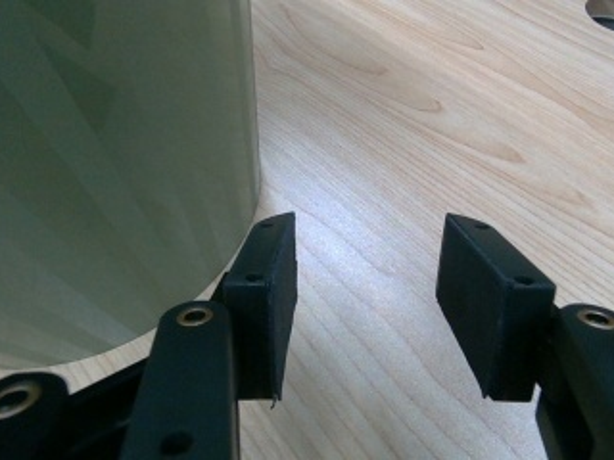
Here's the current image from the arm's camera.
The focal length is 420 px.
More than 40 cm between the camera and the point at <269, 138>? nope
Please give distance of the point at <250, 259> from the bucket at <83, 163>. That's roughly 4.4 cm.
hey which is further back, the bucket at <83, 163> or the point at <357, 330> The point at <357, 330>, it's more distant.
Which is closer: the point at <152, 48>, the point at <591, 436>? The point at <591, 436>, I think.
